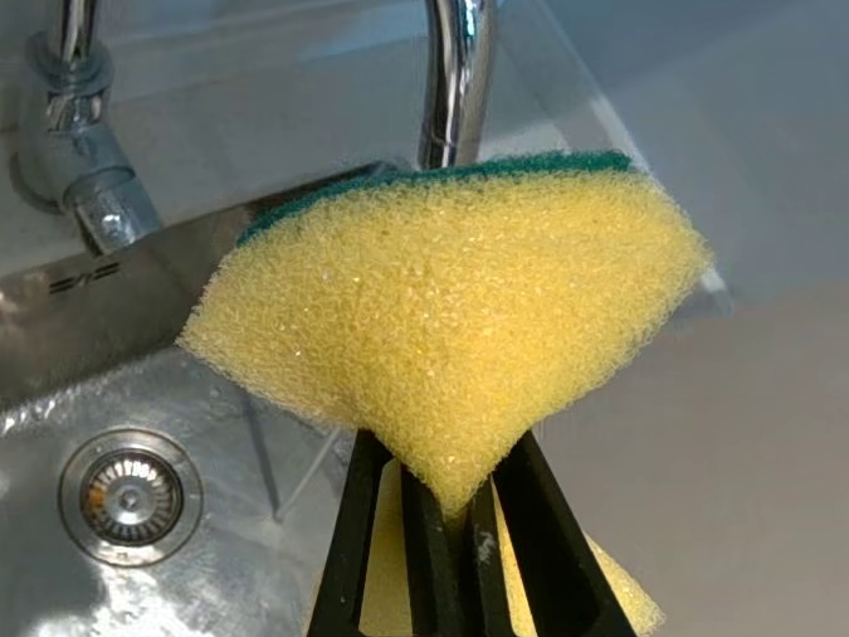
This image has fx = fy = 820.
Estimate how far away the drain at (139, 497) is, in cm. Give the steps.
True size ≈ 10.7 cm
Edges: (61, 497), (200, 497)
Size in the image = 200 - 61 = 139 px
Depth = focal length * true size / size in the image = 820 * 10.7 / 139 = 63.1 cm
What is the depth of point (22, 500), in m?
0.62
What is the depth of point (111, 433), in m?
0.66
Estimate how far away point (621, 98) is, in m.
0.59
